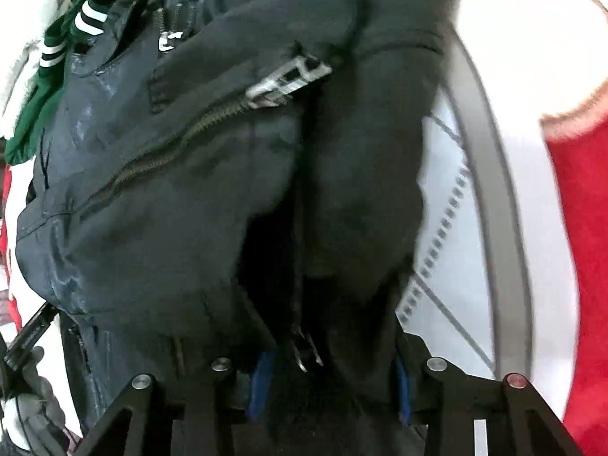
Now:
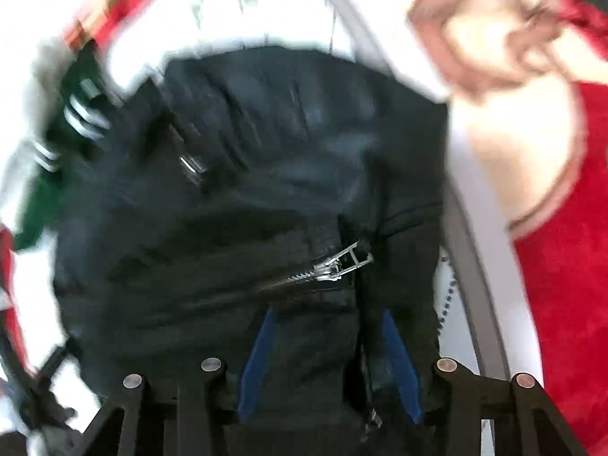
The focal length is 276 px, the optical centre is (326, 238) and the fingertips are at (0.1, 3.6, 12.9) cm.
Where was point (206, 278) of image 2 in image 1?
[145, 139]
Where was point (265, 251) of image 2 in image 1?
[206, 92]
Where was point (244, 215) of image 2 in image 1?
[196, 63]
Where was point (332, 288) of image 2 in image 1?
[271, 117]
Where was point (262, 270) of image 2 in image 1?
[195, 113]
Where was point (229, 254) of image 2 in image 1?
[170, 106]
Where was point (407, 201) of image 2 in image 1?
[388, 26]
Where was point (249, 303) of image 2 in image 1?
[178, 160]
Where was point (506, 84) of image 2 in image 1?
out of view
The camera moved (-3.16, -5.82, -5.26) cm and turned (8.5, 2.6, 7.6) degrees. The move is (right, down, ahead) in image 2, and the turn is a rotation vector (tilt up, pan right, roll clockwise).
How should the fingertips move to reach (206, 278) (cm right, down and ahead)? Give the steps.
Match in image 1: (145, 139)
Lens distortion: too large to triangulate
Estimated depth ≈ 17.8 cm
Right of the camera ≈ -8.4 cm
Down from the camera ≈ 2.8 cm
Offset = (right, down, depth) - fingertips = (-8.4, 2.8, 17.8) - (0.1, 3.6, 12.9) = (-8.5, -0.8, 4.9) cm
If I closed now, would that point be between the fingertips? no
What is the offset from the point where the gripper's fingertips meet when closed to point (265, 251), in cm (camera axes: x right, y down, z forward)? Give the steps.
Match in image 1: (206, 92)
Lens distortion: too large to triangulate
Estimated depth ≈ 17.3 cm
Right of the camera = (x - centre x) × depth / focal length = (265 - 326) × 17.3 / 276 = -3.8 cm
Down from the camera = (y - centre y) × depth / focal length = (251 - 238) × 17.3 / 276 = 0.8 cm
Offset = (right, down, depth) - fingertips = (-3.8, 0.8, 17.3) - (0.1, 3.6, 12.9) = (-3.9, -2.8, 4.4) cm
If I closed now, would that point be between the fingertips? no
